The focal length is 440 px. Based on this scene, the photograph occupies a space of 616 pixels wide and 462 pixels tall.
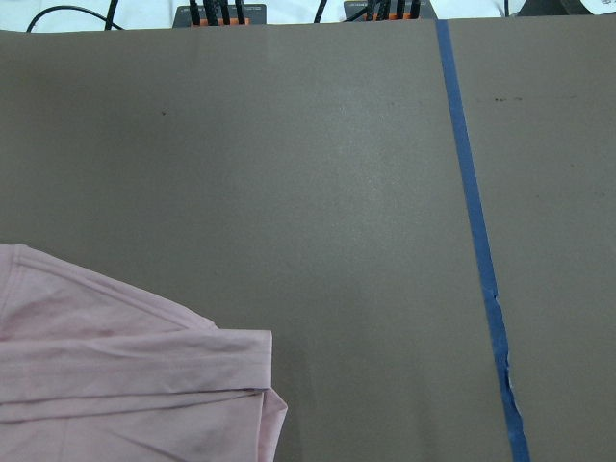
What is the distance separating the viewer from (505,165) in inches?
12.48

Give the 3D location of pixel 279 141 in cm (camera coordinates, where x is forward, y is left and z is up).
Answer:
(31.8, 2.1, 6.3)

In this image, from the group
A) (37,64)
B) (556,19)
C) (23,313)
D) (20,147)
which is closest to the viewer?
(23,313)

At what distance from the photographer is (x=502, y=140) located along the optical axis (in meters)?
0.32

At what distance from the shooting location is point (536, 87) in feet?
1.12

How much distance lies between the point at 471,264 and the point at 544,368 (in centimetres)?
7.5

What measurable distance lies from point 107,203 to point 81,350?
0.10m

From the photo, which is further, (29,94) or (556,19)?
(556,19)

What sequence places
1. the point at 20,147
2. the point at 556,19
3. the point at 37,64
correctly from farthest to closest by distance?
the point at 556,19, the point at 37,64, the point at 20,147

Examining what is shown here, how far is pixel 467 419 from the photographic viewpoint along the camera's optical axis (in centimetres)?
26.0

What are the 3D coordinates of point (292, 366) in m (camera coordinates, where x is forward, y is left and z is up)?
(0.267, 0.010, -0.082)

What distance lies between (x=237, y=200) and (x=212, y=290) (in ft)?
0.21

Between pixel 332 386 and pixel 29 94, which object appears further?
pixel 29 94

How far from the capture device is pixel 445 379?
26.7 cm

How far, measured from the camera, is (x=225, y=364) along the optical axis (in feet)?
0.87

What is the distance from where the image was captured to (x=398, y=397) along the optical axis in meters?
0.26

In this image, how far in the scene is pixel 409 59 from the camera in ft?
1.14

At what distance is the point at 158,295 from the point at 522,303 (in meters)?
0.23

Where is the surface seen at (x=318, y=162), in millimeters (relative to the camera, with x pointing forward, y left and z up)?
(314, -6, 48)

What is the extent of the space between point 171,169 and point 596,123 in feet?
1.02

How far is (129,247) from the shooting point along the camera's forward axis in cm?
28.8

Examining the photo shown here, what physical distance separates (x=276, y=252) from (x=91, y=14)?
1.263 feet
